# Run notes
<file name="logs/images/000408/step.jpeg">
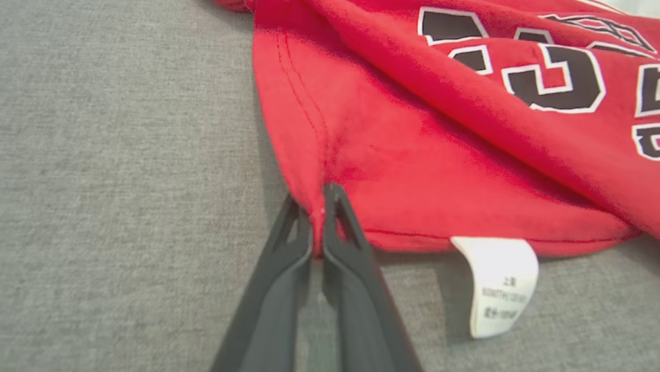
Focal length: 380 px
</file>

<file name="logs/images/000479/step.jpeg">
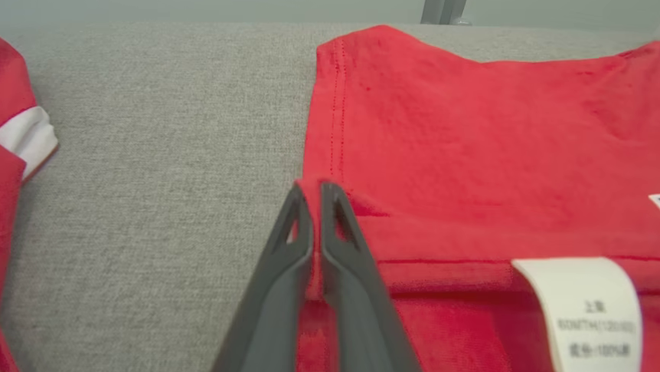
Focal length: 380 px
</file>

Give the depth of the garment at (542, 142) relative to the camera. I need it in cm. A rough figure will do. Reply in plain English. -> The picture puts the garment at (542, 142) at a depth of 17 cm.
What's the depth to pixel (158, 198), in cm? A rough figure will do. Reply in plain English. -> The distance from the camera to pixel (158, 198) comes out to 14 cm.
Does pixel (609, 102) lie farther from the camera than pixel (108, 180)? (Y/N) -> Y
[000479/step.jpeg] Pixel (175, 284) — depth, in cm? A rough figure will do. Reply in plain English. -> From the look of it, pixel (175, 284) is 12 cm from the camera.
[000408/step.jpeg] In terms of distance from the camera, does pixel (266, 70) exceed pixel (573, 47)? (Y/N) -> N
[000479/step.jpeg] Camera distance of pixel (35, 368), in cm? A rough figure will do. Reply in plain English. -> The picture puts pixel (35, 368) at a depth of 10 cm.
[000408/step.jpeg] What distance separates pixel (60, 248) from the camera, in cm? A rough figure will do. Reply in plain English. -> The distance between the lens and pixel (60, 248) is 10 cm.
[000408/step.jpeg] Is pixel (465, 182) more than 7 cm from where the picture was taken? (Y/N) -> Y
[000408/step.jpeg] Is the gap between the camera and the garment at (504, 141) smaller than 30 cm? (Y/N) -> Y
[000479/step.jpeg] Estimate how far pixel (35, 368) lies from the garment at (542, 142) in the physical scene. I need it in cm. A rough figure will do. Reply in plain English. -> Measured in 3D, the distance from the garment at (542, 142) to pixel (35, 368) is 21 cm.
